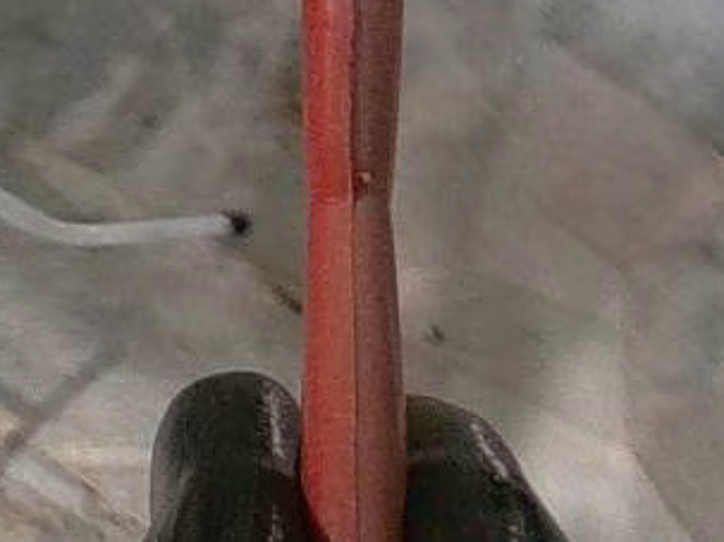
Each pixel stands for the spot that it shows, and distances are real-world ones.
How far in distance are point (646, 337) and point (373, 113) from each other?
96.0cm

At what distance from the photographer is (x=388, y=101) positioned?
0.082 metres

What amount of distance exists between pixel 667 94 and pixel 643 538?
57.4cm

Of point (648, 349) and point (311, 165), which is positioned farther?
point (648, 349)

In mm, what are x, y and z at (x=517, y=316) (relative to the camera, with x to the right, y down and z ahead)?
(156, 48, 1012)

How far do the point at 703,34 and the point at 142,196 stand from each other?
71.8 centimetres

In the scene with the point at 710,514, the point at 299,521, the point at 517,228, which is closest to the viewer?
the point at 299,521

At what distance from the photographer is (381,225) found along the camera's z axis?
0.260 feet

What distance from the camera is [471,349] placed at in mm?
987

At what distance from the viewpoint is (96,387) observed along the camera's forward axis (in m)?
0.961

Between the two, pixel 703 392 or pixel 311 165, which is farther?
pixel 703 392

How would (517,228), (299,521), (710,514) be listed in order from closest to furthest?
(299,521) < (710,514) < (517,228)

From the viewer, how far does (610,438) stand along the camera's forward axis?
92.7 cm

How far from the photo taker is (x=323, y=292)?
0.078 metres

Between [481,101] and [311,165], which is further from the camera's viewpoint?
[481,101]

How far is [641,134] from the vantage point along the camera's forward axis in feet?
3.851

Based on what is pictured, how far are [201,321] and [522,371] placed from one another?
33.0 centimetres

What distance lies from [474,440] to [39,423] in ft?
3.056

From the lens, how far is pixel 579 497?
35.00 inches

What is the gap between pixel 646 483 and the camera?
0.899 metres

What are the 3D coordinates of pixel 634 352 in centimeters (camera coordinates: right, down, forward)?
(26.6, 8.2, 98.6)

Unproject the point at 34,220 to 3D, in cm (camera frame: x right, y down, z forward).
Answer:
(-30.7, -4.7, 89.5)
